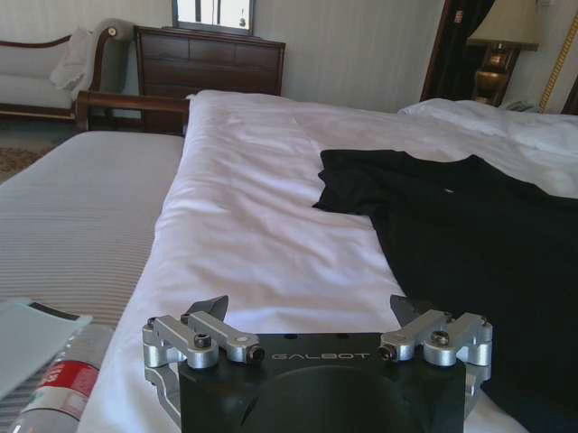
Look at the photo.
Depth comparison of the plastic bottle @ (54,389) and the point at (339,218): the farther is the point at (339,218).
